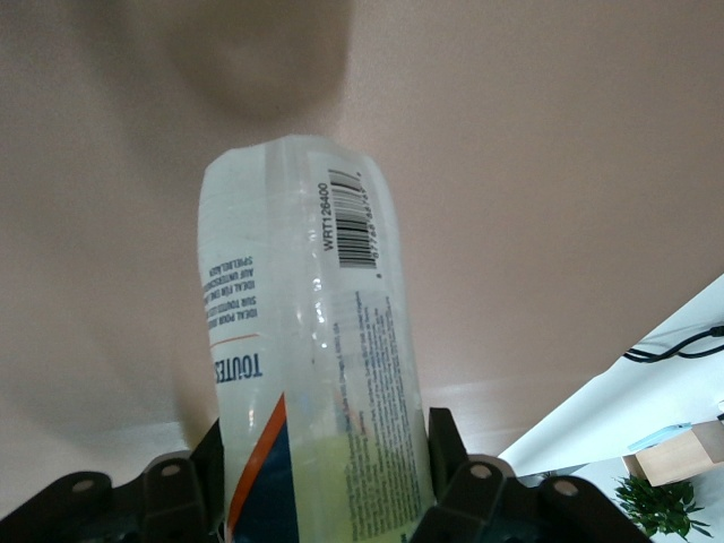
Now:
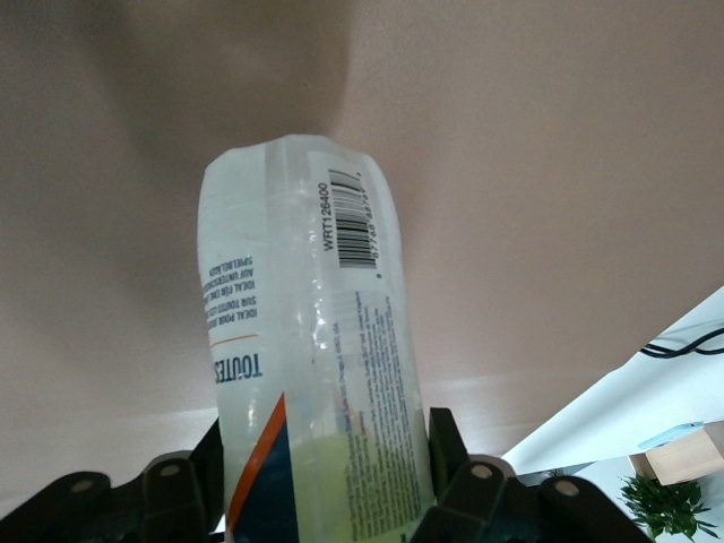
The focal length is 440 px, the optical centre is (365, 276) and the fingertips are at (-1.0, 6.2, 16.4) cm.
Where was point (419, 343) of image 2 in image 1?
[417, 344]
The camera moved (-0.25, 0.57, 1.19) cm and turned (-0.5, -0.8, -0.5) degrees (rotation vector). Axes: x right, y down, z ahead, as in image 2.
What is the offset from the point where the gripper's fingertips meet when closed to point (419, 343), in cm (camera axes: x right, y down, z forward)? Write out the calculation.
Match in image 1: (417, 344)
Lens distortion: small
With the camera's turn undone = (417, 344) rotated by (0.5, 0.8, 0.5) degrees = (423, 341)
Disparity in x = 423 - 419 = 4 px, too small to triangulate
Estimated depth: about 41.5 cm
Right of the camera = (x - centre x) * depth / focal length = (419 - 365) * 41.5 / 440 = 5.1 cm
Down from the camera = (y - centre y) * depth / focal length = (343 - 276) * 41.5 / 440 = 6.3 cm
From the fingertips = (right, down, depth) - fingertips = (5.1, 6.3, 41.5) - (-1.0, 6.2, 16.4) = (6.1, 0.1, 25.1) cm
Between the fingers? no
